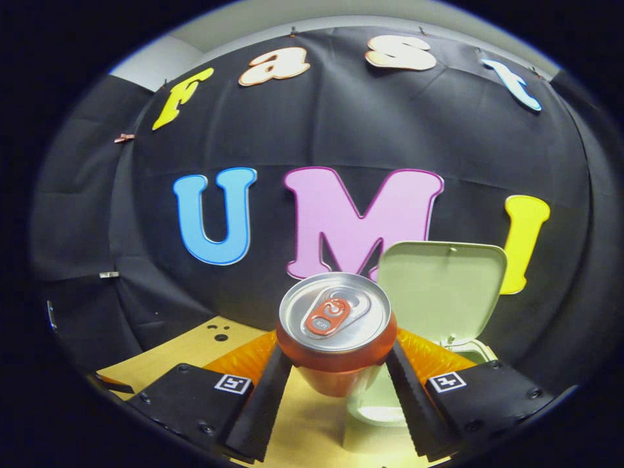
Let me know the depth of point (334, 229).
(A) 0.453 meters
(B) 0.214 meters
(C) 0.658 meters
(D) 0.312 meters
A
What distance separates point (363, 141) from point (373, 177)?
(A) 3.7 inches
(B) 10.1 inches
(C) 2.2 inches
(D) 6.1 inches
A
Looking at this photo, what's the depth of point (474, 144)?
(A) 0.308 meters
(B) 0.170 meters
A
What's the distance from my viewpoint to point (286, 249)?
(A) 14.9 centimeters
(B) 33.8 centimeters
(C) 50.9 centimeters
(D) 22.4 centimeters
C
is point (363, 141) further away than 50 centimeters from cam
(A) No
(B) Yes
A
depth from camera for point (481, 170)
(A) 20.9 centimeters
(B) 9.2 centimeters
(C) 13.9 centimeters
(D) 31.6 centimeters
D
